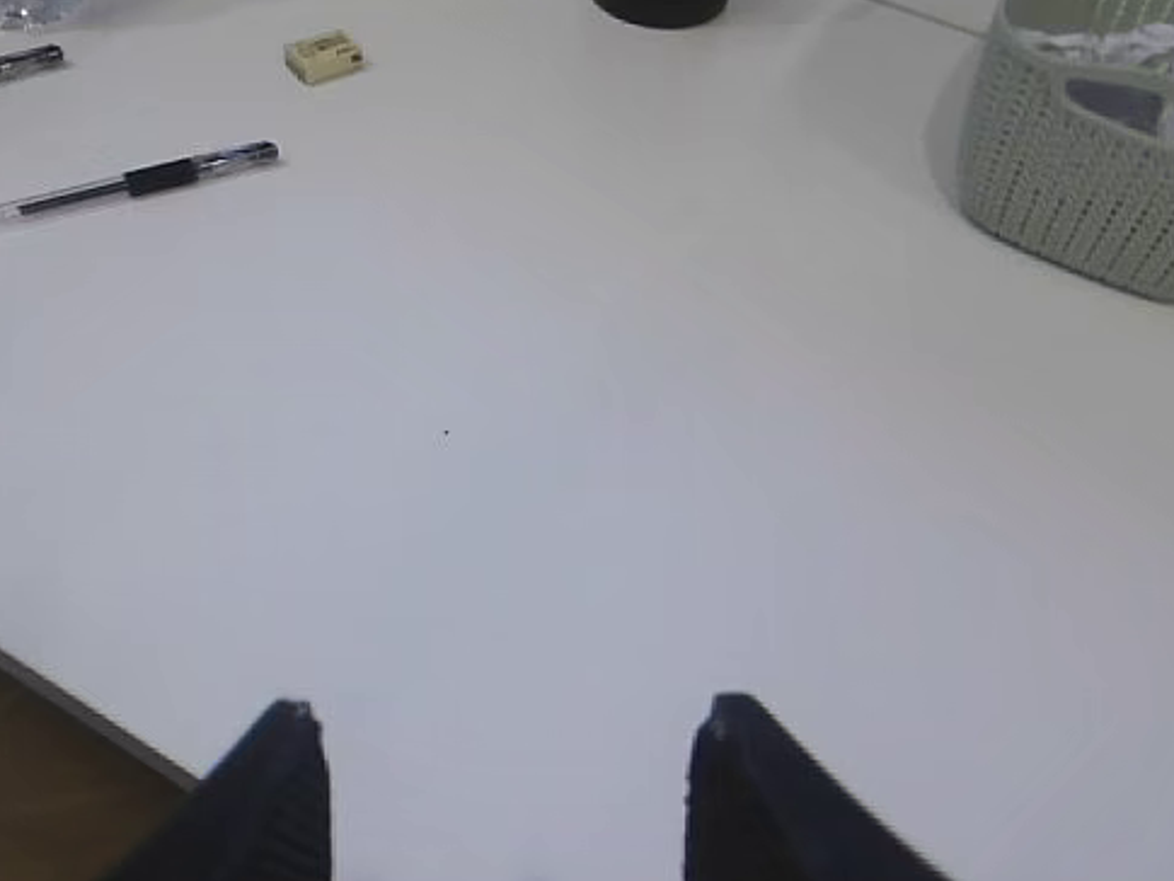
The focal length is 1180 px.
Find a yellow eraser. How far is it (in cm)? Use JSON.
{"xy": [323, 56], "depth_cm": 58.9}
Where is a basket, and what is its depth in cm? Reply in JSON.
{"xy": [1151, 219], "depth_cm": 49.0}
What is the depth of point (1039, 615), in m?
0.41
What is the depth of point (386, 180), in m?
0.55
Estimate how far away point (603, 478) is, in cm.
43.8
